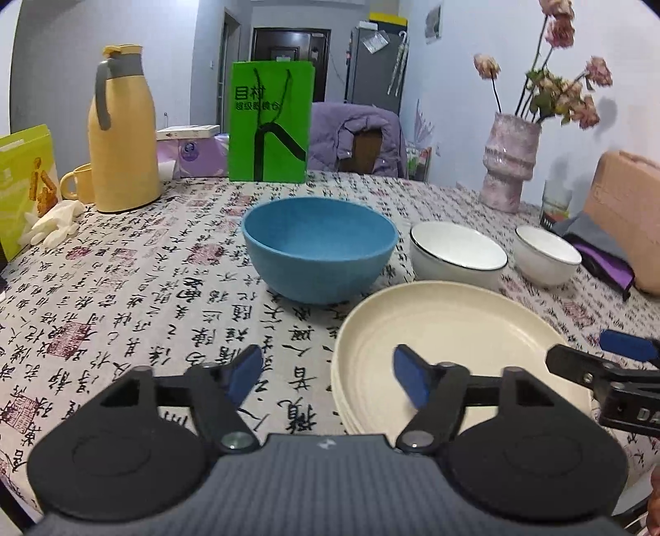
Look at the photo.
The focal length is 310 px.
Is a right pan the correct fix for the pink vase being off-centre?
yes
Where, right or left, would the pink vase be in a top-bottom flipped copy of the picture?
right
